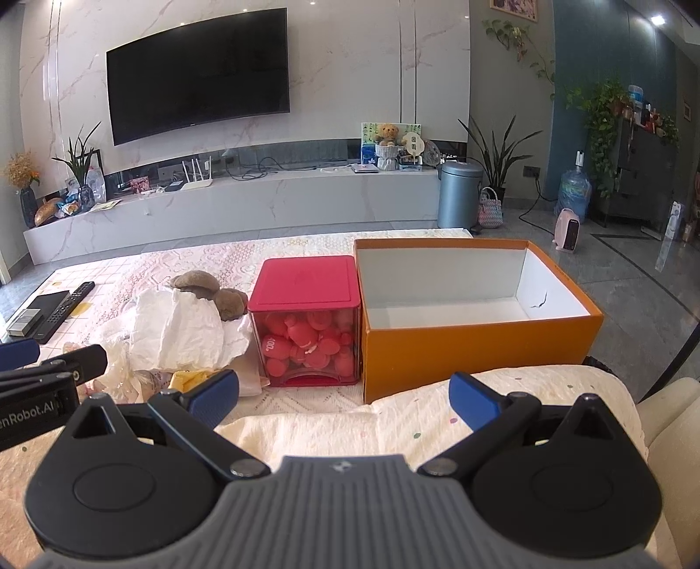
Question: If I'm looking through this camera, how far away is the surface at x=520, y=250 in inches?
Answer: 19.0 inches.

Question: If I'm looking through this camera, how far away is the surface at x=476, y=61 in inches?
Answer: 65.3 inches.

Question: If I'm looking through this camera, how far away is the surface at x=442, y=555 in inches?
Answer: 1.4 inches.

Question: If I'm looking through this camera, how far away is the surface at x=597, y=325 in inches?
Answer: 12.1 inches.

Question: If I'm looking through this camera, how far away is the surface at x=118, y=152 in inches?
Answer: 66.8 inches.

Question: If I'm looking through this camera, how far away is the surface at x=412, y=336 in inches?
Answer: 11.9 inches.

